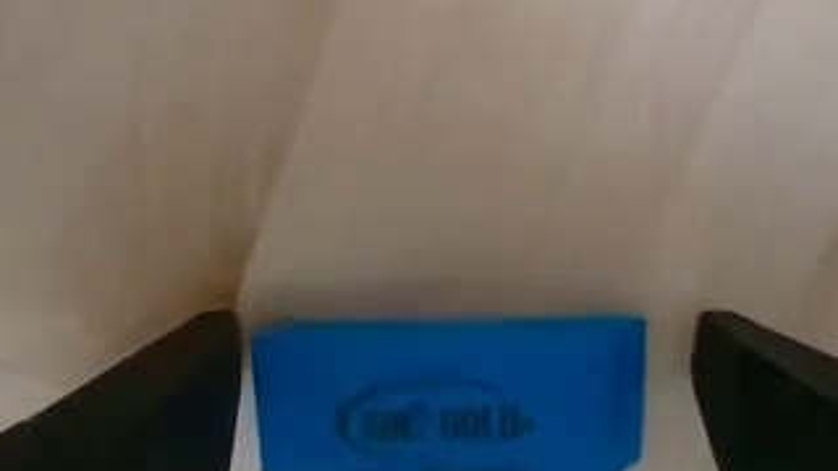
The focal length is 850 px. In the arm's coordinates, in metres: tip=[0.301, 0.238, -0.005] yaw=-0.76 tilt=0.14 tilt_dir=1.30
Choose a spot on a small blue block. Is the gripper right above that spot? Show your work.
Small blue block: pixel (396, 401)
Going straight down, the gripper lands at: (462, 343)
Gap right in the picture ~ -0.008 m
Gap up in the picture ~ -0.006 m
Picture right, in the arm's axes = (cos(yaw), sin(yaw)) = (cos(-0.76), sin(-0.76)) = (0.725, -0.689)
Picture up, in the arm's axes = (-sin(yaw), cos(yaw)) = (0.689, 0.725)
Move = gap right * picture right + gap up * picture up = -0.008 * (0.725, -0.689) + (-0.006) * (0.689, 0.725) = (-0.010, 0.001) m
Goal = tip + move = (0.301, 0.238) + (-0.010, 0.001) = (0.291, 0.239) m
Length of the move = sqrt((-0.010)**2 + 0.001**2) = 0.010 m
Lined up (within 0.02 m)? 0.010 < 0.02, so yes
